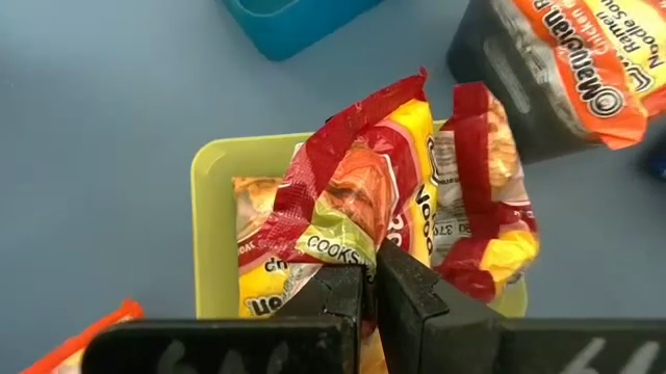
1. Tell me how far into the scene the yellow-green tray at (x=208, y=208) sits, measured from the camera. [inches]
7.9 in.
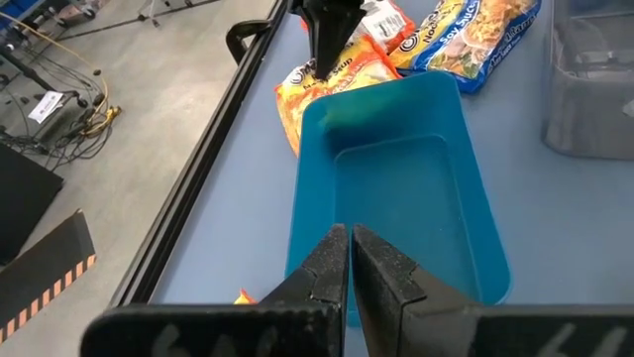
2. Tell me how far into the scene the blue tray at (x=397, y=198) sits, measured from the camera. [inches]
11.0 in.
